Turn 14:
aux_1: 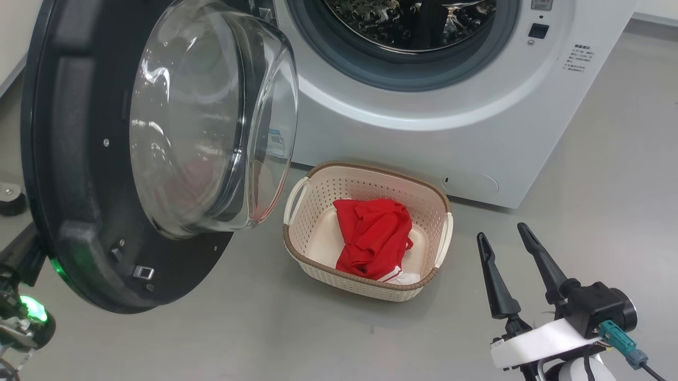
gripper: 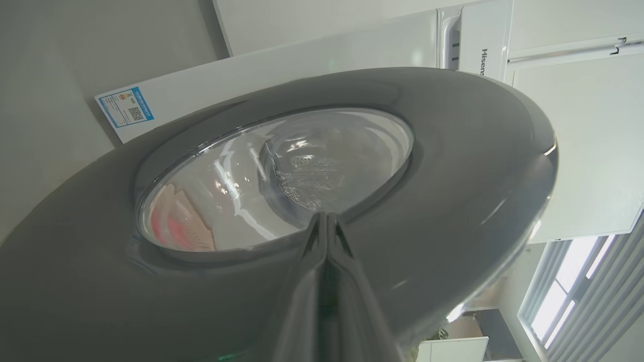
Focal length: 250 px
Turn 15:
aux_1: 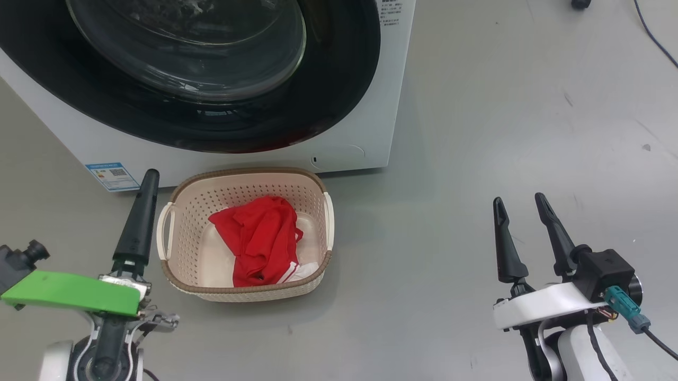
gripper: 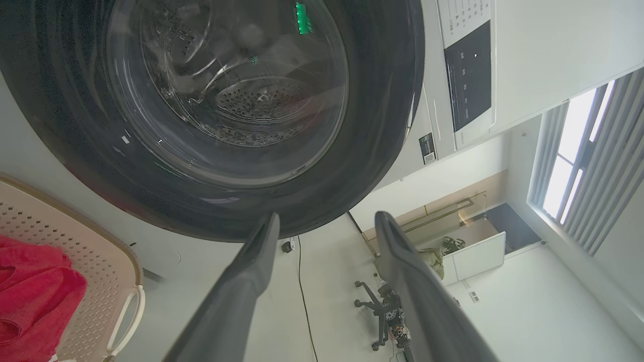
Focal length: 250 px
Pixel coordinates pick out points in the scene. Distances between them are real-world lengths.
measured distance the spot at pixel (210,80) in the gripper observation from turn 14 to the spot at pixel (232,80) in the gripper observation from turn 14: 3.6 centimetres
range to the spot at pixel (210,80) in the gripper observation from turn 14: 37.9 centimetres
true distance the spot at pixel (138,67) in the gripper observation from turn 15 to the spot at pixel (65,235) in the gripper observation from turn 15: 27.2 centimetres
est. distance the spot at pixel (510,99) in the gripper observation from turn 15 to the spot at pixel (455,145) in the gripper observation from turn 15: 12.7 centimetres
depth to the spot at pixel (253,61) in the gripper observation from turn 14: 36.7 centimetres
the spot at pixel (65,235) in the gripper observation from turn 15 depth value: 33.5 centimetres
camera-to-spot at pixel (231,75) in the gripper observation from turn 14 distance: 37.5 centimetres
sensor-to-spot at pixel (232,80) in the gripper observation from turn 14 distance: 37.8 centimetres
